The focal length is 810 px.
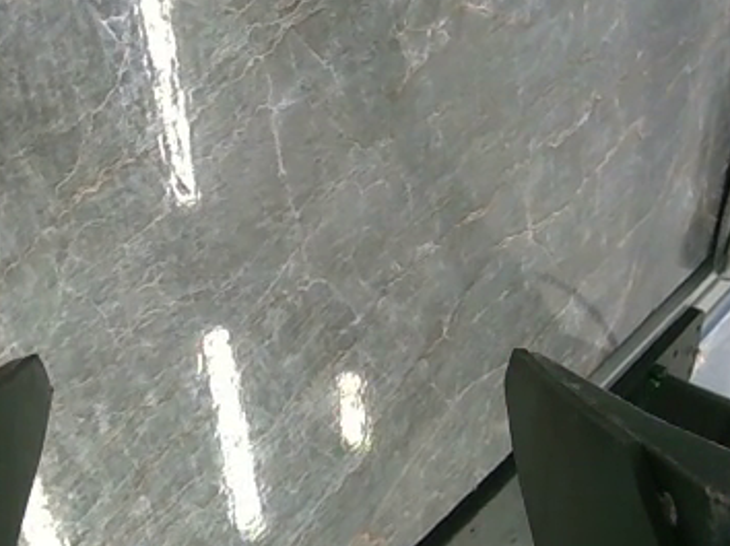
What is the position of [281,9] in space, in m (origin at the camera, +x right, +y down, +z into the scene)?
(-0.024, -0.074, 0.224)

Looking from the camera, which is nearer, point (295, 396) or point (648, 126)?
point (295, 396)

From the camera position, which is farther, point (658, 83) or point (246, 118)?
point (658, 83)

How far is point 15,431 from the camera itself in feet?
0.414

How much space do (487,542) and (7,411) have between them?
15.51 inches

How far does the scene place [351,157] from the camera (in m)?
0.269

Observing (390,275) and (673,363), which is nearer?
(390,275)

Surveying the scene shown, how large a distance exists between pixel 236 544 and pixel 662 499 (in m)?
0.226

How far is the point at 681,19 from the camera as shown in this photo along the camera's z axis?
1.460 ft

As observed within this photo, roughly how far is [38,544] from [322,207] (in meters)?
0.134

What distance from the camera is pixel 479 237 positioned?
0.353 metres

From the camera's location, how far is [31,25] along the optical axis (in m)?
0.170

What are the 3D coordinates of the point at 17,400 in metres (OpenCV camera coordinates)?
(-0.057, 0.021, 0.127)

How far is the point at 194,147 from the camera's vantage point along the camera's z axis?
0.710 ft

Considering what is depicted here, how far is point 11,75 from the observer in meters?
0.170

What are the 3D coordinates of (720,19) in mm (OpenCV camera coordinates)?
(205, -148, 488)

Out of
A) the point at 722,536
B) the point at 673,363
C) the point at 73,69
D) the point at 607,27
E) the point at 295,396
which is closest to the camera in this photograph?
the point at 722,536

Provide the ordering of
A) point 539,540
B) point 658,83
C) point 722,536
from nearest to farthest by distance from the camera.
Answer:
point 722,536 < point 539,540 < point 658,83

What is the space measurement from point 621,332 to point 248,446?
328 millimetres

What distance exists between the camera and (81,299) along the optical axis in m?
0.203

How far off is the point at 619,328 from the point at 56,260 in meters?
0.414

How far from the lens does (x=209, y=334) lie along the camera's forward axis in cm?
24.4
